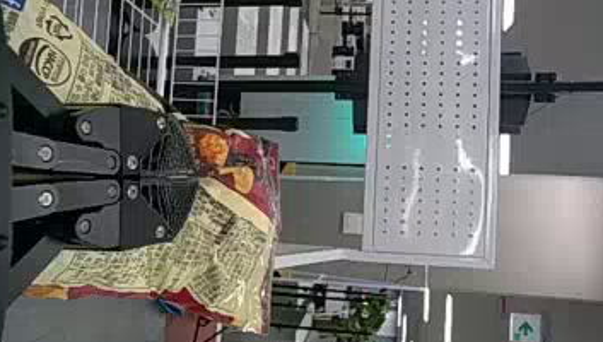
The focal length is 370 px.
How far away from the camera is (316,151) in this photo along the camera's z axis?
7.507 feet

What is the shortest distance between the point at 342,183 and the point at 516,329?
6.448 ft

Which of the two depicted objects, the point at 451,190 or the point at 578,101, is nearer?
the point at 451,190

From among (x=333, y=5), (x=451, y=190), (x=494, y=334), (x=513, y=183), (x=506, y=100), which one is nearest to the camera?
(x=451, y=190)

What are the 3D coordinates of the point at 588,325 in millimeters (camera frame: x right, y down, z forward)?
(1831, 987, 2238)

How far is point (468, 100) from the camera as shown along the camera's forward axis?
55.7 cm

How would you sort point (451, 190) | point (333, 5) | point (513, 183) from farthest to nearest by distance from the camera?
point (333, 5) → point (513, 183) → point (451, 190)

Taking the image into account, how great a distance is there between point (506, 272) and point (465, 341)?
1277 millimetres

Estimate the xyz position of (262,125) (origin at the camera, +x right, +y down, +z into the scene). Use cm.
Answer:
(-18.9, -22.1, 183.3)

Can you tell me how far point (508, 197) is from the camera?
2.044 metres

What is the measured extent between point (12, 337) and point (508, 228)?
2.324 m

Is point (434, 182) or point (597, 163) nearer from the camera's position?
point (434, 182)

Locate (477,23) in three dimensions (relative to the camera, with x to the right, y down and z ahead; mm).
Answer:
(279, -234, 571)

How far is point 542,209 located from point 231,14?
285.8 centimetres

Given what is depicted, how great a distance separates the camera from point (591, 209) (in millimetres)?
1949

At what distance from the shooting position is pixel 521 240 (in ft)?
6.610

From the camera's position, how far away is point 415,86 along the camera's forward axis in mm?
573

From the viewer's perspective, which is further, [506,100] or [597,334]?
[597,334]

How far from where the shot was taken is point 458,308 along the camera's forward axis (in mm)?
3002

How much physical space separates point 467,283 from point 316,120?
4.276 feet

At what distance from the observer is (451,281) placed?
2.087m

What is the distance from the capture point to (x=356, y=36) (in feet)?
31.505

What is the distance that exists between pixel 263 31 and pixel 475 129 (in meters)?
4.046
